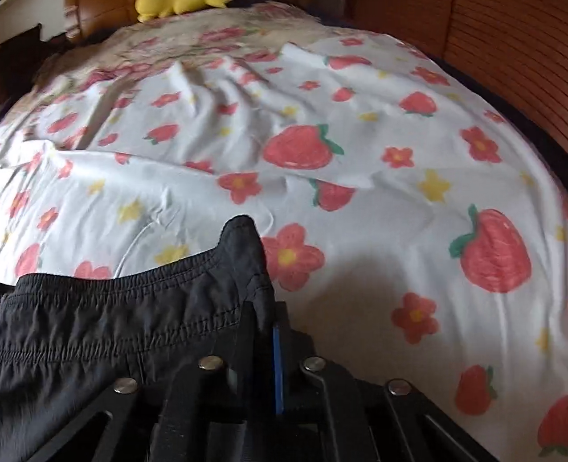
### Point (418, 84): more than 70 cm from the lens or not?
No

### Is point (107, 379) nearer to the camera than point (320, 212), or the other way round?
Point (107, 379)

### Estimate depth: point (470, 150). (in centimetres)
22.3 cm

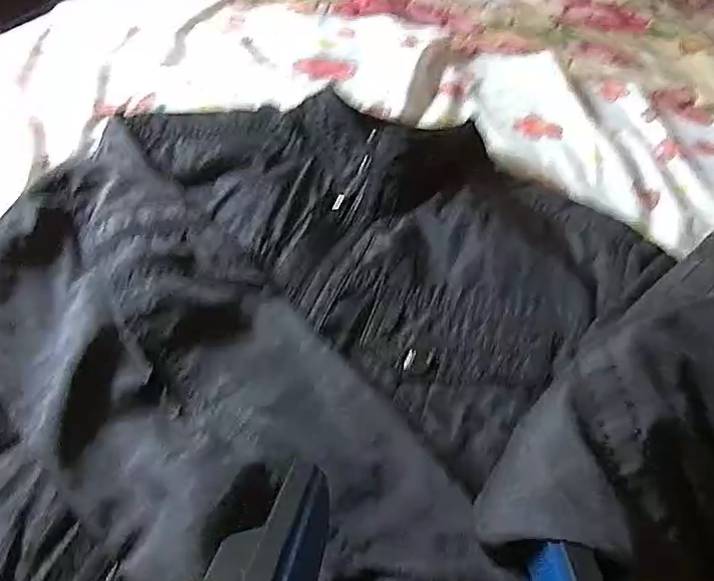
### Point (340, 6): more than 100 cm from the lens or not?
No

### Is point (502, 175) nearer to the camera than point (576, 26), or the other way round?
Point (502, 175)

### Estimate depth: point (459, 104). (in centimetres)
61.6 cm

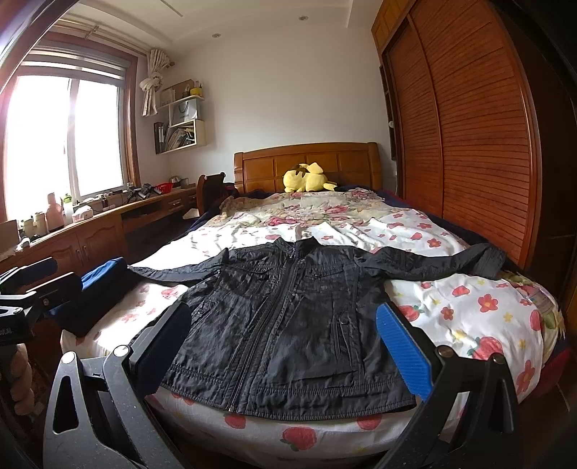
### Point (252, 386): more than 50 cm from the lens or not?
No

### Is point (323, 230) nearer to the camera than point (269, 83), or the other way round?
Point (323, 230)

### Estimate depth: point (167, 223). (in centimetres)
165.2 cm

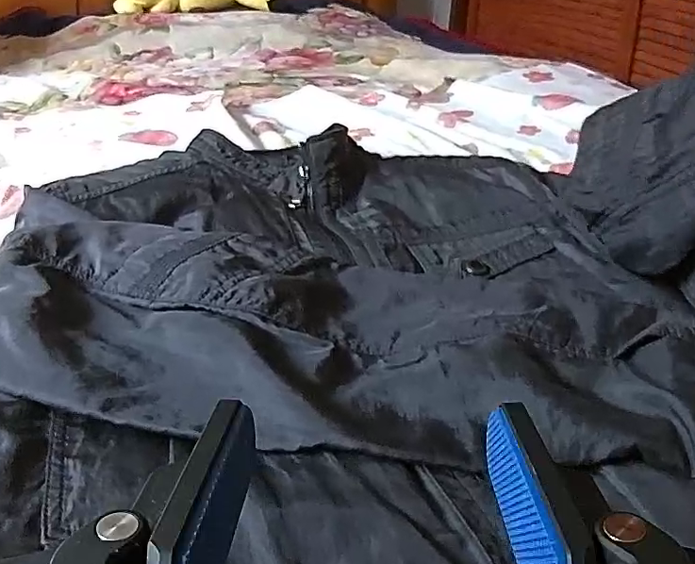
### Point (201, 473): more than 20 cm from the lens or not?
No

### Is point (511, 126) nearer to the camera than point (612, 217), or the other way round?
Point (612, 217)

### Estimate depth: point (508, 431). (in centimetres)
10.8 cm

